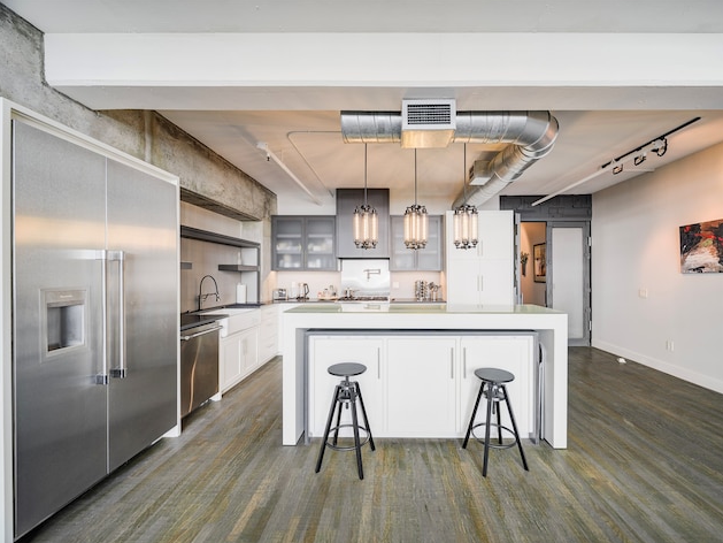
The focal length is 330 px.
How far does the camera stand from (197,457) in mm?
2582

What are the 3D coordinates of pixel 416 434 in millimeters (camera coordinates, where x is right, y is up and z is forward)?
(469, -1374, 2824)

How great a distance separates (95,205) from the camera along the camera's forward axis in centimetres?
205

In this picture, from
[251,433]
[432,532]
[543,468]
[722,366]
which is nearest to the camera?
[432,532]

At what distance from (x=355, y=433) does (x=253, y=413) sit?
153 centimetres

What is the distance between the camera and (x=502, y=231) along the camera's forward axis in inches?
225

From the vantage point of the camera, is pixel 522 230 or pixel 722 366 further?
pixel 522 230

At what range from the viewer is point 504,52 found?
2.05m

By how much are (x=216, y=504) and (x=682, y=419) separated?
4.12 meters

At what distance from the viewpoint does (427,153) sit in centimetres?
409

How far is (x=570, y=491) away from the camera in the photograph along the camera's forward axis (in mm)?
2146

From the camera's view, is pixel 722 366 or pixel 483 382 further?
pixel 722 366

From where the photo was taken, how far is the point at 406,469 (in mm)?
2385

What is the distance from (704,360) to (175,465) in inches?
228

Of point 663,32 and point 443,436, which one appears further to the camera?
point 443,436

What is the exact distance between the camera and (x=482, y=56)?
2.05 meters

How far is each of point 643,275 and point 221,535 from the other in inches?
243

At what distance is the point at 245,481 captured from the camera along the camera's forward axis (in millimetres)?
2280

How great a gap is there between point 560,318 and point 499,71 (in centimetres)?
192

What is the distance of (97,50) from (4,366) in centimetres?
187

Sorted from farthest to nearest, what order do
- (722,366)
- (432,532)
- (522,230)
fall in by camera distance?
(522,230) → (722,366) → (432,532)

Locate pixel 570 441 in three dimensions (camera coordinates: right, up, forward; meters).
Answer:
(1.75, -1.42, 2.79)

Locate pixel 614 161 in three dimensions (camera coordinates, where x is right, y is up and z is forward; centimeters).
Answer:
(318, 138, 420)
